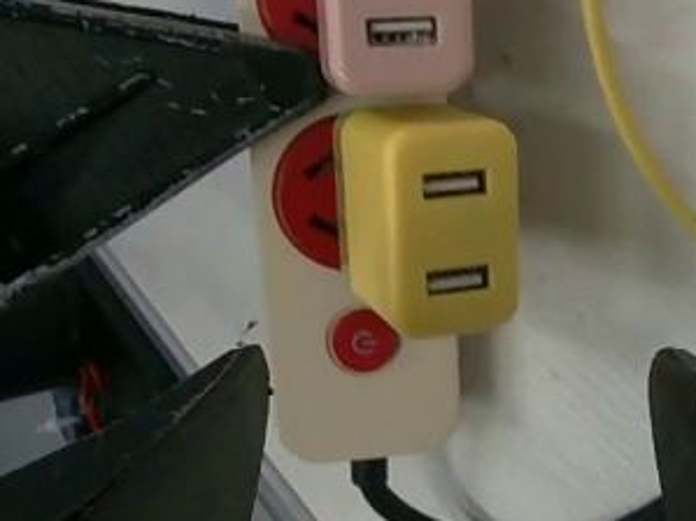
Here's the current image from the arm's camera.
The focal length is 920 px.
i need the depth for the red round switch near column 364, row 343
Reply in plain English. Close to 21.5 cm.
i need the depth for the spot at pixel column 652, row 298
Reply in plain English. Close to 18.8 cm.
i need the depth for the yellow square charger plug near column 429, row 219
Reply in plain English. Close to 16.1 cm.
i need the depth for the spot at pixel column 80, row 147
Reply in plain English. Close to 20.1 cm.
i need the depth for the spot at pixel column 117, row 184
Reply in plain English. Close to 20.4 cm.
